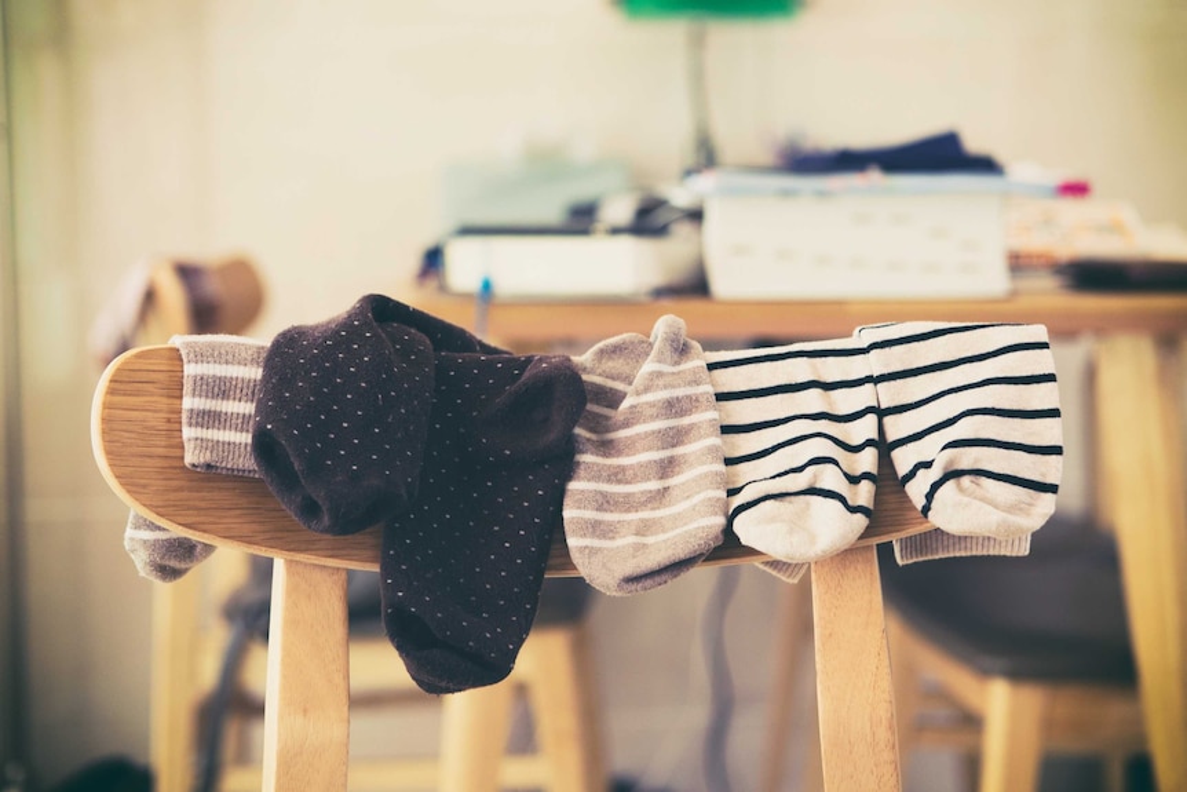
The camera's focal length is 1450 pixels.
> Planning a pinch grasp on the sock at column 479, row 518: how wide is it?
About 8 cm, judging by the image.
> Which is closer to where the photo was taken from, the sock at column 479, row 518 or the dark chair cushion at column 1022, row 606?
Looks like the sock.
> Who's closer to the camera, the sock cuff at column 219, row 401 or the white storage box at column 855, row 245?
That's the sock cuff.
